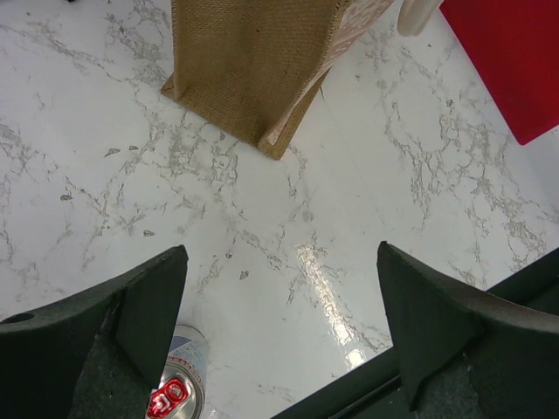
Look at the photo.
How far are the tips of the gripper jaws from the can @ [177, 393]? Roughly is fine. 12 cm
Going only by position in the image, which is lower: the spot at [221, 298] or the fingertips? the spot at [221, 298]
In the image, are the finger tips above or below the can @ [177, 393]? above
